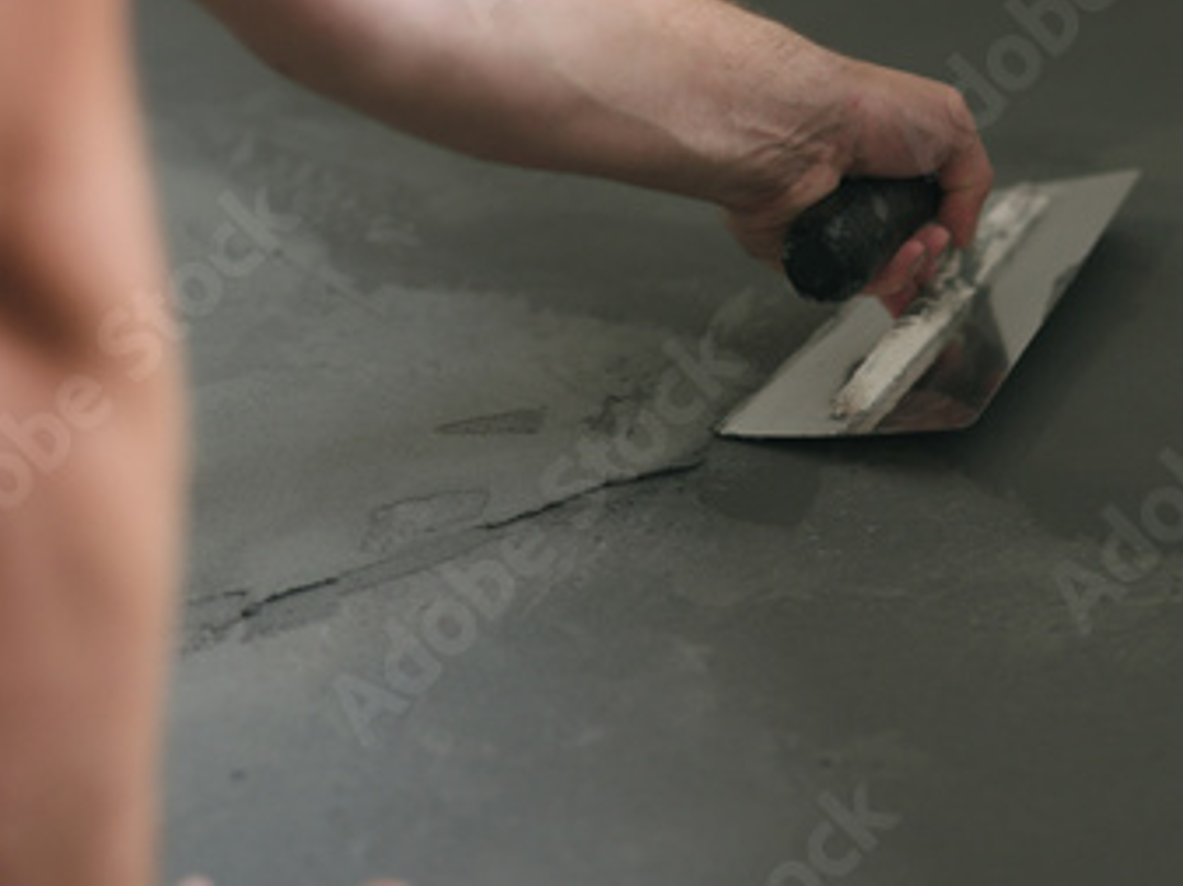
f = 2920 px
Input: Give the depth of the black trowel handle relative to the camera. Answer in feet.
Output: Measured from the camera, the black trowel handle is 4.9 feet away.
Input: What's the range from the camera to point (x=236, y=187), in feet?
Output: The depth of point (x=236, y=187) is 5.9 feet.
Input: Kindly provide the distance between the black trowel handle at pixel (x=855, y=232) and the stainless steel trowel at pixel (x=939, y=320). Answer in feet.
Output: Measured in 3D, the distance from the black trowel handle at pixel (x=855, y=232) to the stainless steel trowel at pixel (x=939, y=320) is 0.3 feet.
